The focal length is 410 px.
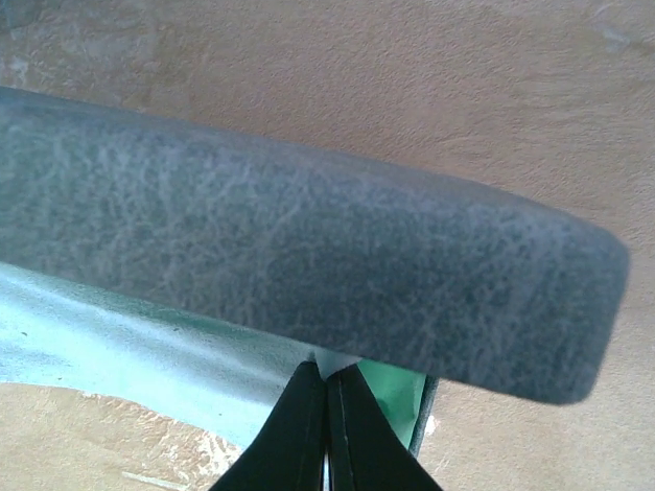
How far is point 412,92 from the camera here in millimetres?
111

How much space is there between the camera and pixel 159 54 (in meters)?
0.120

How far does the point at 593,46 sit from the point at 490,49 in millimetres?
25

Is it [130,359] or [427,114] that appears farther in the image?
[130,359]

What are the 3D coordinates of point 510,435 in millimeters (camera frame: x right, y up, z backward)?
(56, -58, -124)

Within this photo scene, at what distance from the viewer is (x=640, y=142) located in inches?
4.14

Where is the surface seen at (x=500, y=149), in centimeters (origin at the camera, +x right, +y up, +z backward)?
(4.7, 2.6, -11.1)

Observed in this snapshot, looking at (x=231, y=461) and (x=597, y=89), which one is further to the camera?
(x=231, y=461)

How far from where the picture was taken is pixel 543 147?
4.29 inches

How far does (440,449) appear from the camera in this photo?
0.128m

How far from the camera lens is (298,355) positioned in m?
0.123

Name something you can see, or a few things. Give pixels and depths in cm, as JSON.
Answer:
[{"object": "pale cloth", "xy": [147, 358], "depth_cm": 13.4}]

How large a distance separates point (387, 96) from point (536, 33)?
0.041m

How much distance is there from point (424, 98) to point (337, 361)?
0.240 ft

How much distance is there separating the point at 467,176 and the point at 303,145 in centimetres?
4.6

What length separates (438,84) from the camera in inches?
4.33

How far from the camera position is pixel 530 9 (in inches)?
4.08
